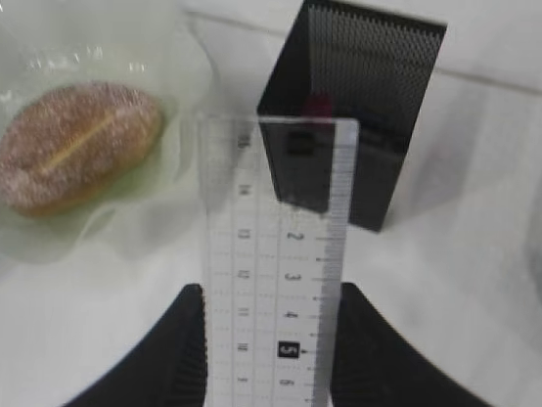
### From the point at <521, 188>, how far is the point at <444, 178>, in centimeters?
About 4.7 centimeters.

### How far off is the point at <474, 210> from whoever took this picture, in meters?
About 0.305 meters.

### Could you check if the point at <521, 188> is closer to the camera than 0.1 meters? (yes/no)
No.

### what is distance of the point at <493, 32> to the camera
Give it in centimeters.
About 35.1 centimeters.

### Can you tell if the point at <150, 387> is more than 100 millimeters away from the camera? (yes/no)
No.

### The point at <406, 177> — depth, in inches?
About 12.5 inches.

